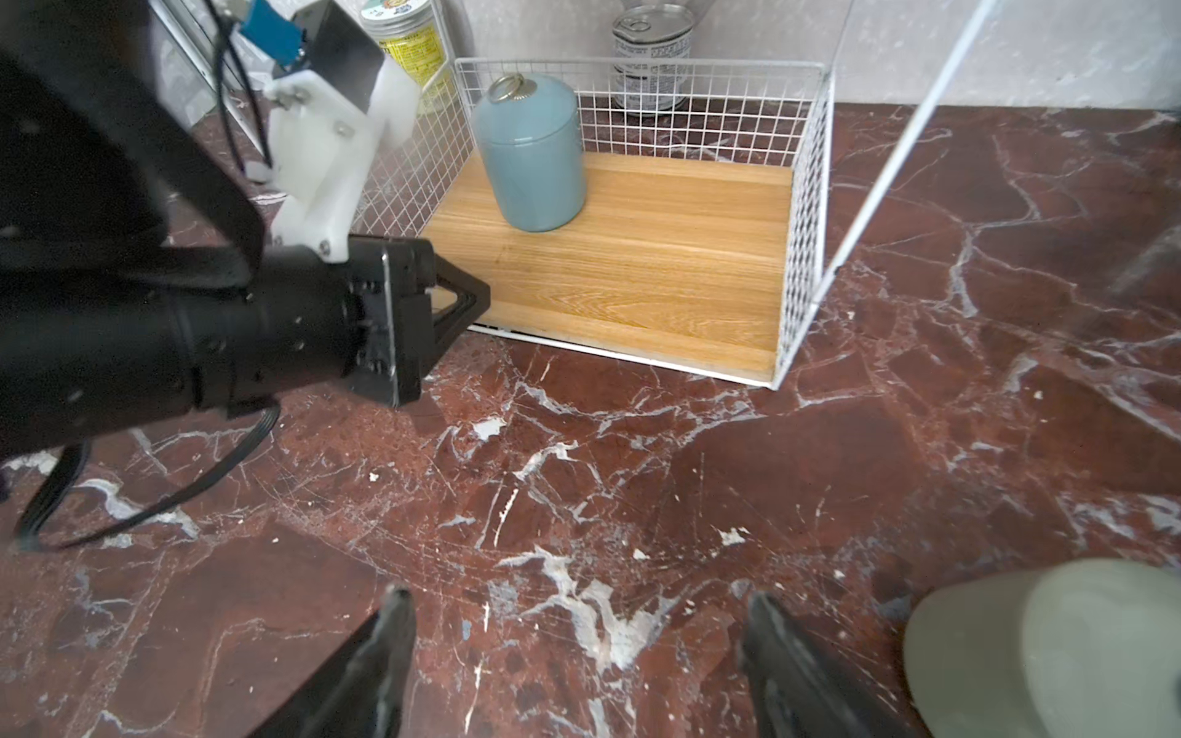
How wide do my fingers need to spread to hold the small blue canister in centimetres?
7.1 centimetres

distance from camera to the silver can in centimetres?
38.0 centimetres

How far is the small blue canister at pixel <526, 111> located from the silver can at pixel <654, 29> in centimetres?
20.0 centimetres

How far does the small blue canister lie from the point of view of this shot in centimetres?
27.3 centimetres

